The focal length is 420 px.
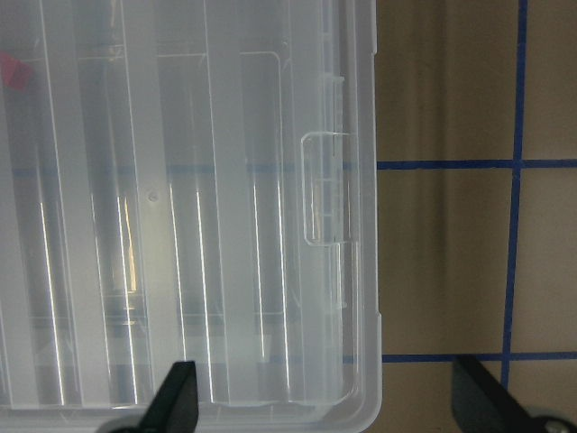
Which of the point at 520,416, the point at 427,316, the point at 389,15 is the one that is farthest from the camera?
the point at 427,316

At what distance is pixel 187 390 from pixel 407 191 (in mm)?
409

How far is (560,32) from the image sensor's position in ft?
1.546

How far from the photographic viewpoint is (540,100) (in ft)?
1.579

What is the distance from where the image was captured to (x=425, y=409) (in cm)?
53.0

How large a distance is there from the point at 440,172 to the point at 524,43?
172 mm

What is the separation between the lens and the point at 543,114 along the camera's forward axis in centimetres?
48.3

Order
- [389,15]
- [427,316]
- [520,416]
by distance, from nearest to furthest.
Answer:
[520,416]
[389,15]
[427,316]

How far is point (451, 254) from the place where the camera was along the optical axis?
50.5 cm

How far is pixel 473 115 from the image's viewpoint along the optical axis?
19.06 inches

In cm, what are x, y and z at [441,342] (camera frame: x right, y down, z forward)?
(18.4, 16.0, 51.9)

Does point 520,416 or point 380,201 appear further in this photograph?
point 380,201

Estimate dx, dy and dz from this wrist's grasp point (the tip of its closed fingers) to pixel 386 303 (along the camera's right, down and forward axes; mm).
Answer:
(103, 51, 353)

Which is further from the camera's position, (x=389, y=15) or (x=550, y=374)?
(x=550, y=374)

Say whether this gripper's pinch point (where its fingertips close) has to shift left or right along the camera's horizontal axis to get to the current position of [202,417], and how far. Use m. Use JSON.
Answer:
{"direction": "left", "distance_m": 0.083}

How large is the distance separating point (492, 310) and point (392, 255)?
0.470 ft

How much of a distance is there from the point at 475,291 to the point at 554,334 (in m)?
0.116

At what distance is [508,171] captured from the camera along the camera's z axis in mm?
492

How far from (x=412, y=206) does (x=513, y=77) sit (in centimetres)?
18.6

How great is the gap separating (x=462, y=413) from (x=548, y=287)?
1.483 ft

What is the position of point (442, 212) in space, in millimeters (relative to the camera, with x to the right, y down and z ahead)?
(177, -1, 499)

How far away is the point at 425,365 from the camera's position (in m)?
0.523

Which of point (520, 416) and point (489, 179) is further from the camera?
point (489, 179)

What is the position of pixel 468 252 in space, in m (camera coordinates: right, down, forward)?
(0.211, 0.047, 0.504)

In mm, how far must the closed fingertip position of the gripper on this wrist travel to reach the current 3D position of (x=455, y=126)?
405

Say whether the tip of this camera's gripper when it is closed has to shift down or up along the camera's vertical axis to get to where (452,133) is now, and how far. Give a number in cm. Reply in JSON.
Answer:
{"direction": "up", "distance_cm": 15.4}

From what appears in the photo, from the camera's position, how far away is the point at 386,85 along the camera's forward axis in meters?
0.480
